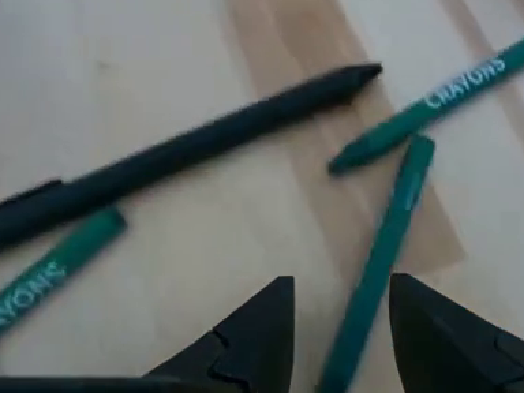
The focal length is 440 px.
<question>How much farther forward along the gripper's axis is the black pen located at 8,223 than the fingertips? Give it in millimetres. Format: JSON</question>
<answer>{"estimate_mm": 18}</answer>
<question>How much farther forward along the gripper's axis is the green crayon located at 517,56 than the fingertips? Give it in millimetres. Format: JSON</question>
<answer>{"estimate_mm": 63}</answer>
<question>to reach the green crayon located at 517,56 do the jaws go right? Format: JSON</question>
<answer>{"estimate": true}</answer>
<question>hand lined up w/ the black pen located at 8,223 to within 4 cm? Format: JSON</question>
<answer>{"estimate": false}</answer>
